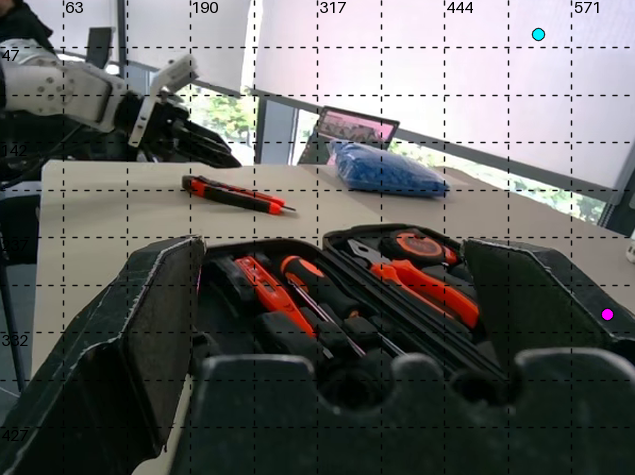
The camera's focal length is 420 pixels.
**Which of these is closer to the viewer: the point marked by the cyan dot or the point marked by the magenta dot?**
The point marked by the magenta dot

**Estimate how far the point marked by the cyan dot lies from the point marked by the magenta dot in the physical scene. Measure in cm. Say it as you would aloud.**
Ninety-five centimetres

